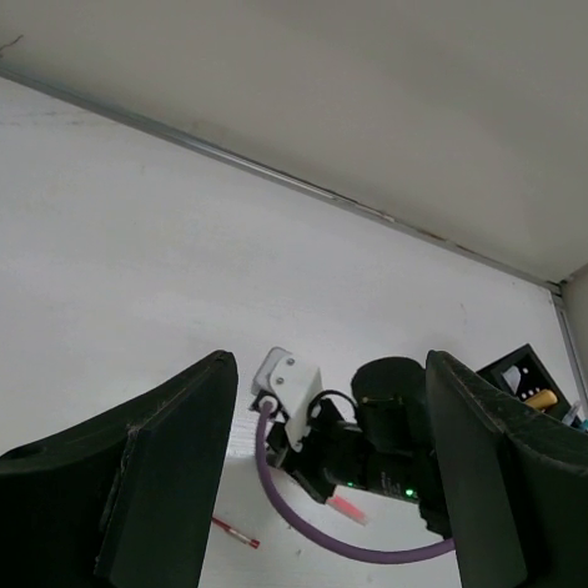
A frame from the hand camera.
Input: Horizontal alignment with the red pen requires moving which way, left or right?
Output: left
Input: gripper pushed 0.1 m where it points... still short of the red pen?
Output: no
